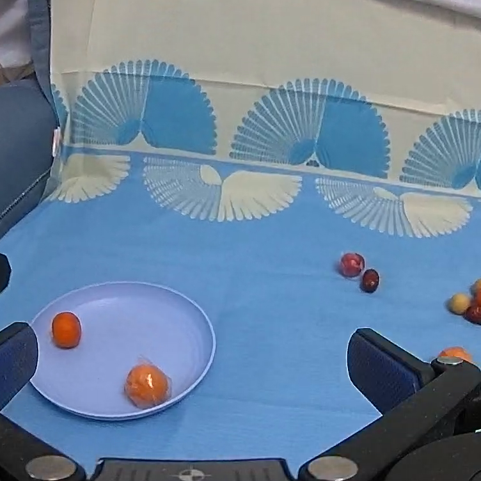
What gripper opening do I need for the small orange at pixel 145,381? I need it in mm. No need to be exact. 41mm
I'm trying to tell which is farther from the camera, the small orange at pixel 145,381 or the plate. the plate
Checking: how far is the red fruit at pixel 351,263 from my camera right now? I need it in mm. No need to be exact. 591mm
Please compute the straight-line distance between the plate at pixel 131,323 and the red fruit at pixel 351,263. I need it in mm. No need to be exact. 287mm
